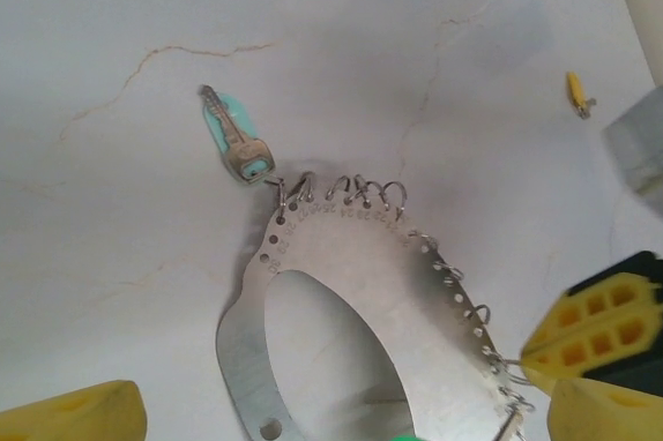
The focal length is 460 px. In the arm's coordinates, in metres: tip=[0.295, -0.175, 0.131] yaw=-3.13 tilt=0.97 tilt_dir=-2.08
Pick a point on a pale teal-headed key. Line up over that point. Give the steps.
Pale teal-headed key: pixel (237, 143)
Going straight down, the gripper lands at: (179, 400)
Gap right in the image ≈ 0.014 m
Gap up in the image ≈ 0.121 m
Image right, in the arm's axes = (cos(yaw), sin(yaw)) = (cos(-3.13), sin(-3.13)) = (-1.000, -0.012)
Image up, in the arm's axes = (-sin(yaw), cos(yaw)) = (0.012, -1.000)
Move = gap right × image right + gap up × image up = 0.014 × (-1.000, -0.012) + 0.121 × (0.012, -1.000) = (-0.013, -0.121) m
Target = tip + move = (0.295, -0.175) + (-0.013, -0.121) = (0.282, -0.296) m
Distance to move = √((-0.013)² + (-0.121)²) = 0.122 m
Lined up already (within 0.02 m)? 0.122 ≥ 0.02, so no
